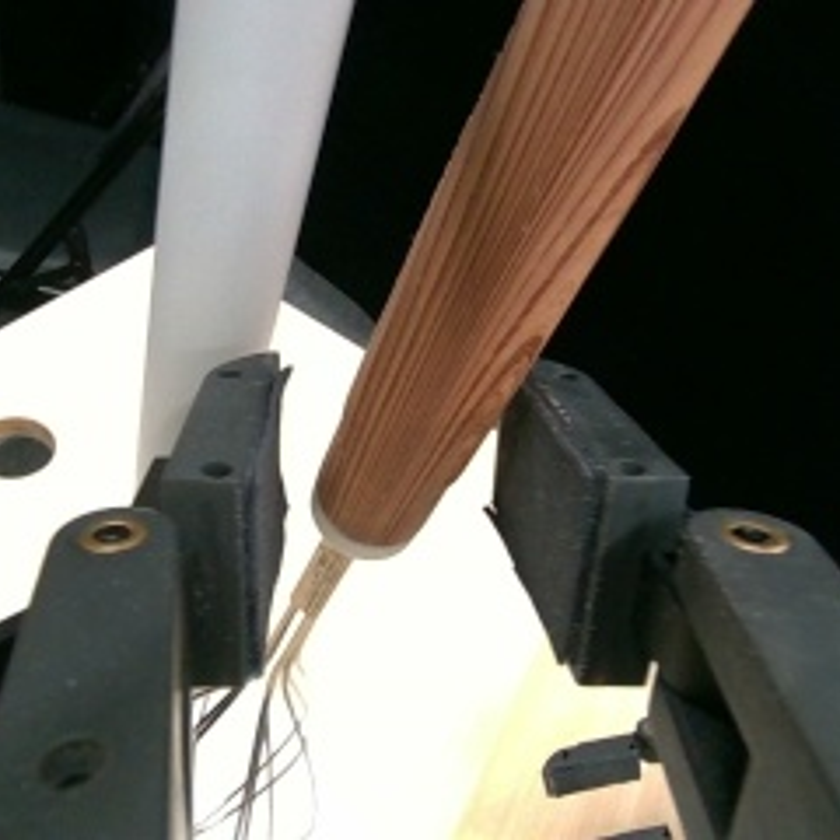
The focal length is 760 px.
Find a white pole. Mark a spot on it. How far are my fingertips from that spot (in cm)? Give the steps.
Where the fingertips would meet: pixel (410, 433), depth ~ 11.2 cm
White pole: pixel (257, 47), depth ~ 8.1 cm
Ahead = object depth - fingertip depth = 8.1 - 11.2 = -3.1 cm
Right of the fingertips ~ -1.9 cm
Down from the fingertips ~ -4.2 cm
Total distance = sqrt(ahead**2 + right**2 + down**2) = sqrt((-3.1)**2 + (-1.9)**2 + (-4.2)**2) = 5.6 cm
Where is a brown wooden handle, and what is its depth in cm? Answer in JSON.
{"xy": [607, 61], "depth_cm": 7.2}
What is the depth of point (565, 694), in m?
0.44
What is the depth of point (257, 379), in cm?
10.4
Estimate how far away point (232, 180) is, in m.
0.09
